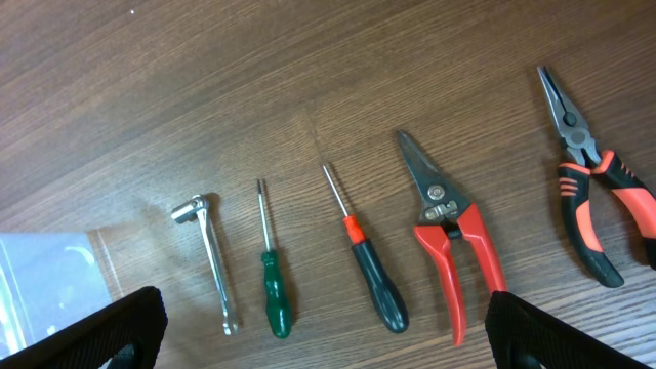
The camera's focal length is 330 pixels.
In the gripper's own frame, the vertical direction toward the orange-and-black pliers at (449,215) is down.
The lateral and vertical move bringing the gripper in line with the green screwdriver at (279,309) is 3.9 cm to the left and 13.9 cm down.
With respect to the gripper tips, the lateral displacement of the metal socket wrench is 12.4 cm to the left.
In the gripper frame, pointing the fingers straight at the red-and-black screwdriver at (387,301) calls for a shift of 4.8 cm to the right and 11.9 cm down.
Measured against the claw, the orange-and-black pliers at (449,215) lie right.
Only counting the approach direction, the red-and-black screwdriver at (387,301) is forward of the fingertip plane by 12.4 cm.
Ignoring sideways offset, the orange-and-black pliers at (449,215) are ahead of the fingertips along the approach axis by 15.3 cm.
